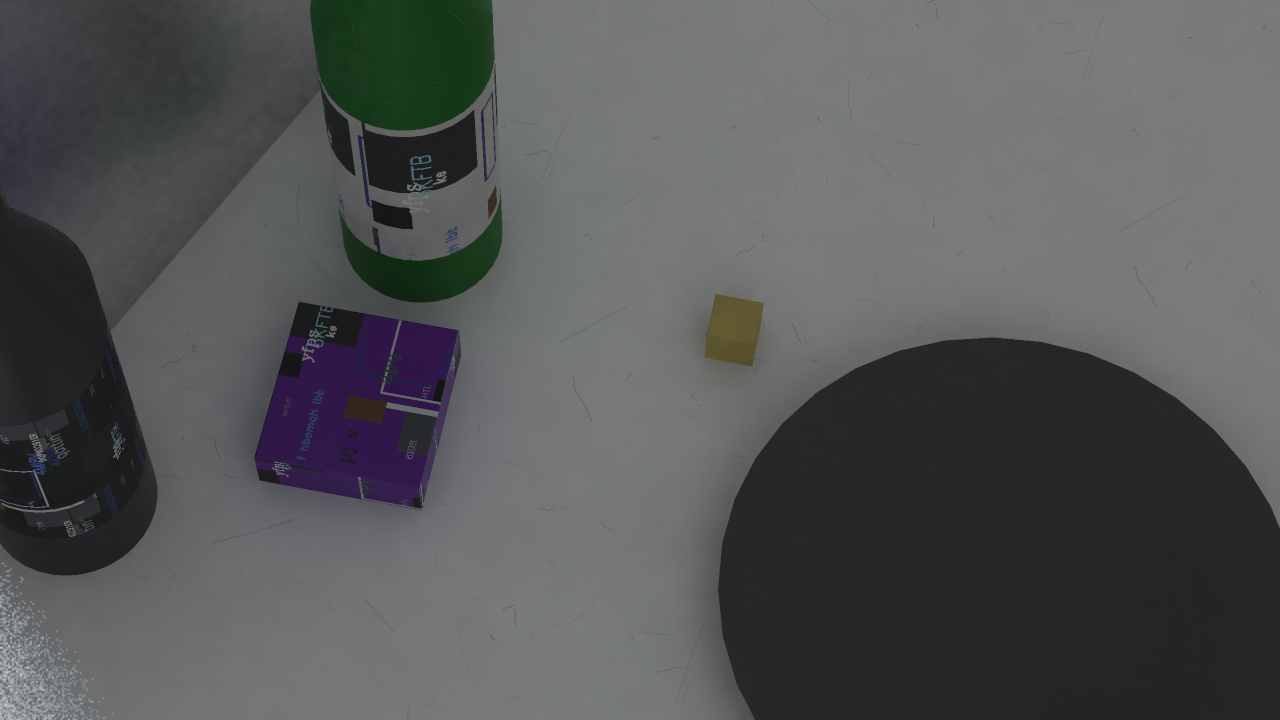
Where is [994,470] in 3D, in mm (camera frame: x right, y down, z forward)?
(162, 50, 1249)

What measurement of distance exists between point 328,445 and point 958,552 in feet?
0.941

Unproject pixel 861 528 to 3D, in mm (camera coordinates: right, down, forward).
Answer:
(100, 76, 1234)

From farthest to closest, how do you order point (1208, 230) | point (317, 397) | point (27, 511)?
1. point (1208, 230)
2. point (317, 397)
3. point (27, 511)

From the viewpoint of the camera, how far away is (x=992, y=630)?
1.212 m

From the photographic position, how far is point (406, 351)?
4.091 ft

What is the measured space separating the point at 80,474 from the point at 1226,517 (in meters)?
0.504

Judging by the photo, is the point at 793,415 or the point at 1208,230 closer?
the point at 793,415

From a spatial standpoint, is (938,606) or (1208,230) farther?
(1208,230)

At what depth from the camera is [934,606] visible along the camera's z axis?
3.992 feet

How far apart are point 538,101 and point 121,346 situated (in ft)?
0.776

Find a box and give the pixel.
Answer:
[359, 406]

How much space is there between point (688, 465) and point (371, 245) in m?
0.177

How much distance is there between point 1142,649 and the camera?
1.209 metres

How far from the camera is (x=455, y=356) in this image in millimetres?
1256

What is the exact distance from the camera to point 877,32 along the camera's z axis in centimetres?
136.5

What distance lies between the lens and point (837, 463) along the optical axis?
1239 millimetres

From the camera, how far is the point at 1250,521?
4.004 ft
